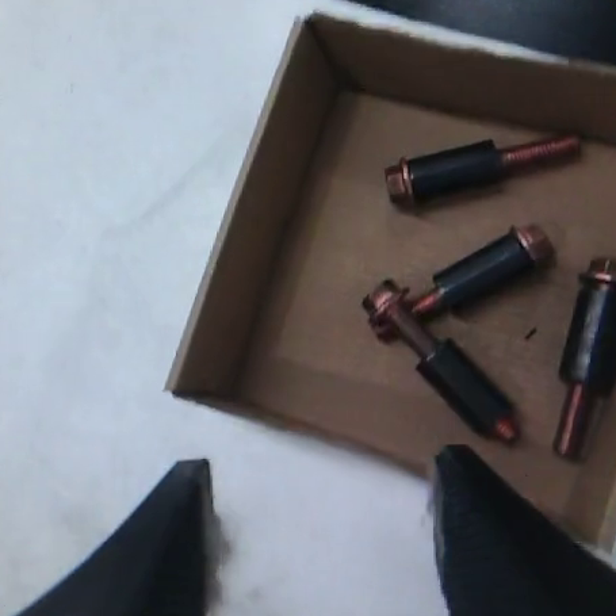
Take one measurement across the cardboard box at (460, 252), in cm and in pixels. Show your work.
Real size ≈ 15.1 cm
Edges: (391, 458), (526, 62)
Apparent size = √((526 - 391)² + (458 - 62)²) = 418 px
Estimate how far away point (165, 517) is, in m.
0.092
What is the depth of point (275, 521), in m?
0.258
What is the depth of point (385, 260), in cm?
26.3
